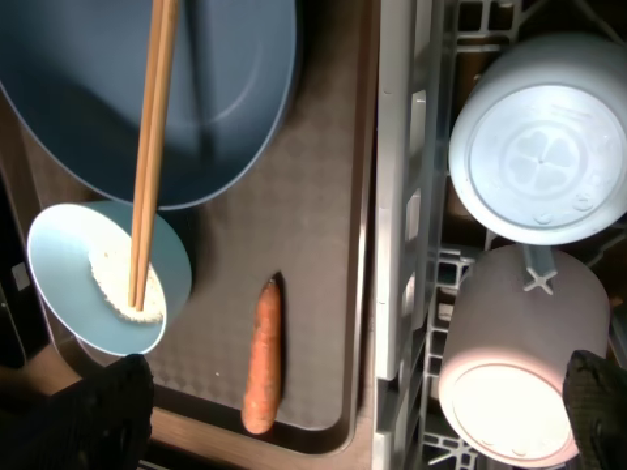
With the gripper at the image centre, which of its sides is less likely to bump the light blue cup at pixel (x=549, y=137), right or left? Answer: Left
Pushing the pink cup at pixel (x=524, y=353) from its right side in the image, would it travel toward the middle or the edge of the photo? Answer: The middle
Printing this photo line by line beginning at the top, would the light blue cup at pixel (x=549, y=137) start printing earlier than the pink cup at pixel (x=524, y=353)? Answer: Yes
